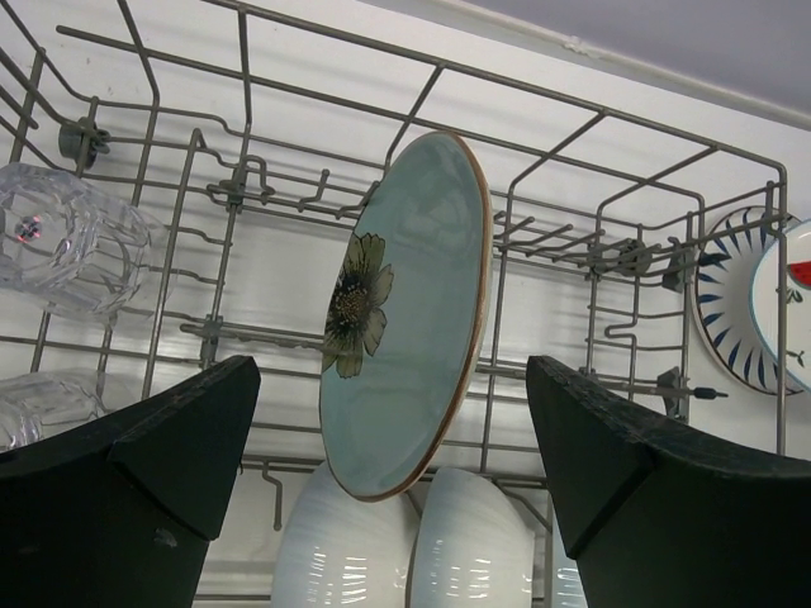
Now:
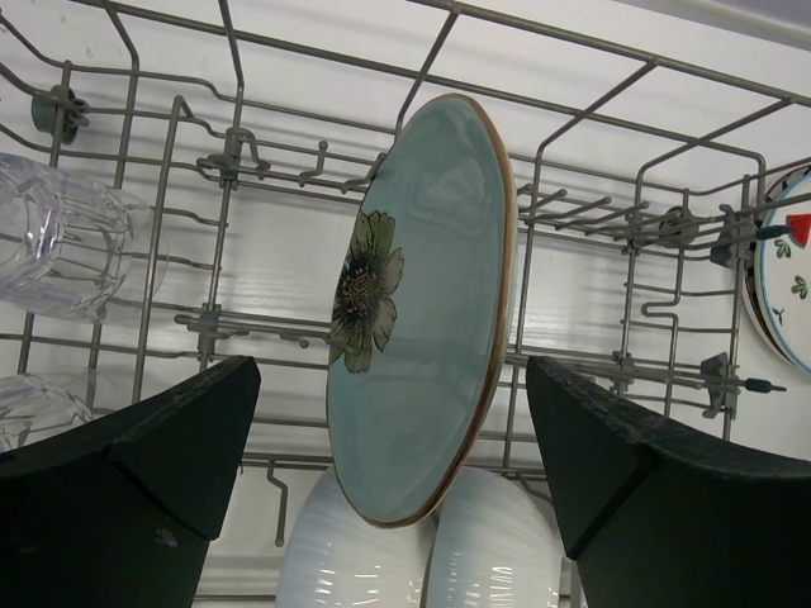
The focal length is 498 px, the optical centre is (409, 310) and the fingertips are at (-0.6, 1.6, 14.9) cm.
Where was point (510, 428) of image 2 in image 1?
[486, 437]
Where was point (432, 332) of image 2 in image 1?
[416, 344]
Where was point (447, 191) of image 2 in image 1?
[432, 217]
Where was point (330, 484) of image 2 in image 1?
[323, 476]
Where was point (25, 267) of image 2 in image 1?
[63, 268]
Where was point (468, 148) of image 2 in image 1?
[452, 178]
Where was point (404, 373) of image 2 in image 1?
[391, 377]
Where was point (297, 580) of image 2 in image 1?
[293, 562]
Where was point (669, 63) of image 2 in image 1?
[616, 114]
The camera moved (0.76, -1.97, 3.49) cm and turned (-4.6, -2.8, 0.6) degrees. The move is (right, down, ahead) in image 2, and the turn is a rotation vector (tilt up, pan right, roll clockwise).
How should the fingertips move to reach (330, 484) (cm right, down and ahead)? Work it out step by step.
Same point in image 1: (323, 476)
Lens distortion: small
With the camera's turn undone = (323, 476) rotated by (4.6, 2.8, -0.6) degrees = (351, 432)
Parallax in y = 432 − 484 = -52 px
Pixels from centre = 432 − 310 = 122 px
Depth = (focal length × move down − pixels from centre × move ahead) ÷ parallax = (498 × (-1.97) − 122 × 3.49) ÷ (-52) = (-981.06 − 425.78) ÷ (-52) = -1406.84 ÷ (-52) = 27.1 cm
Right of the camera = (x − centre x) × depth ÷ focal length = (330 − 409) × 27.1 ÷ 498 = -4.3 cm
Down from the camera = (y − centre y) × depth ÷ focal length = (484 − 310) × 27.1 ÷ 498 = 9.5 cm
Offset = (right, down, depth) − fingertips = (-4.3, 9.5, 27.1) − (-0.6, 1.6, 14.9) = (-3.7, 7.9, 12.2) cm
Would closing now pinch that exact spot? no
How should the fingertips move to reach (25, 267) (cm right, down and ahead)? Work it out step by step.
Same point in image 1: (63, 268)
Lens distortion: small
With the camera's turn undone = (63, 268) rotated by (4.6, 2.8, -0.6) degrees = (94, 233)
Parallax in x = 94 − 25 = 69 px
Pixels from centre = 94 − 409 = -315 px
Depth = (focal length × move right − pixels from centre × move ahead) ÷ parallax = (498 × 0.76 − (-315) × 3.49) ÷ 69 = (378.48 − (-1099.35)) ÷ 69 = 1477.83 ÷ 69 = 21.4 cm
Right of the camera ≈ -16.7 cm
Down from the camera ≈ -1.9 cm
Offset = (right, down, depth) − fingertips = (-16.7, -1.9, 21.4) − (-0.6, 1.6, 14.9) = (-16.1, -3.5, 6.5) cm
Would closing now pinch that exact spot? no
